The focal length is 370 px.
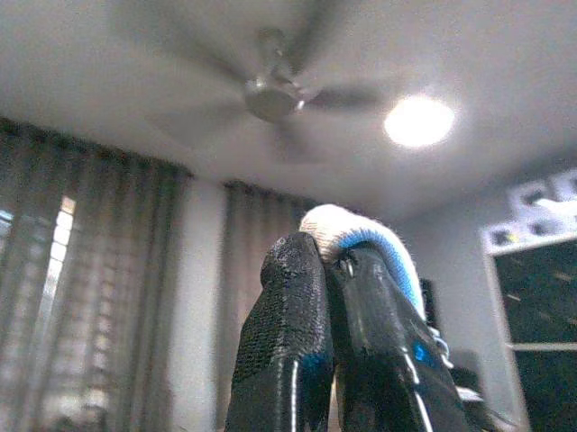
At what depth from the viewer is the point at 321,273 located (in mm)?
73

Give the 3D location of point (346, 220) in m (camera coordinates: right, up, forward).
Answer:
(0.013, -0.001, 0.091)

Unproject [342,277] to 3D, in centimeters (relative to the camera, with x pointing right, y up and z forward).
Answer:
(1.0, -1.2, 7.5)

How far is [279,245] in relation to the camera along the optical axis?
0.083 m

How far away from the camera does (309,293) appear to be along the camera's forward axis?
66 millimetres

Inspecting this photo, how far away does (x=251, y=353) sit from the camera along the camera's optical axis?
6.1 centimetres

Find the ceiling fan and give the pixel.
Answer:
(270, 90)

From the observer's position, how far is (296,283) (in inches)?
2.67

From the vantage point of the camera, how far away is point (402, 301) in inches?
2.62

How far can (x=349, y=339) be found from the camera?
0.063 meters

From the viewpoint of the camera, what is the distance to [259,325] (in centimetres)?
6.4
